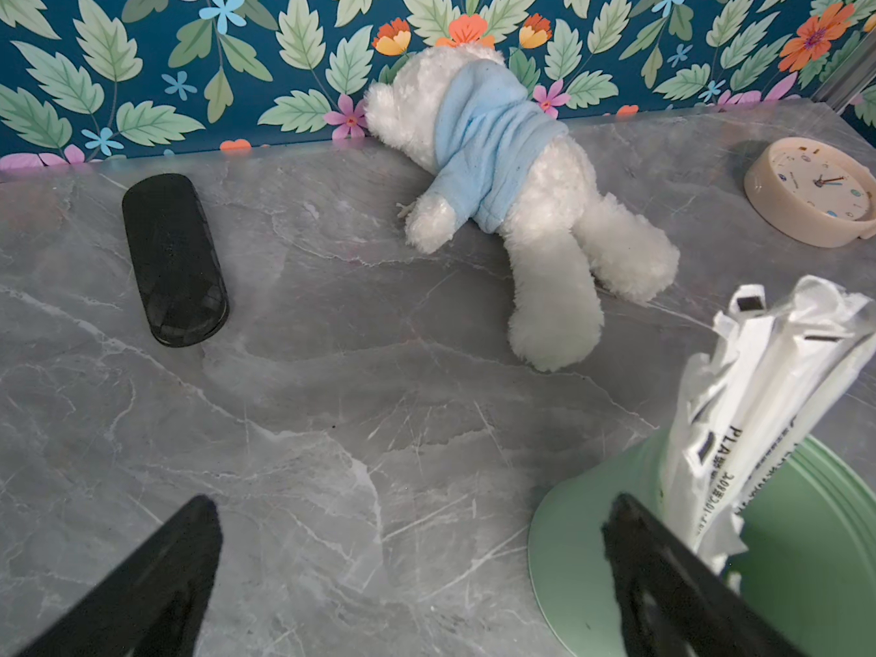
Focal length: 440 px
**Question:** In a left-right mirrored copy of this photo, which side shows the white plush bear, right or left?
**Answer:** left

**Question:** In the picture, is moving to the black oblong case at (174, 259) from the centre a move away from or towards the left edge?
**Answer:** towards

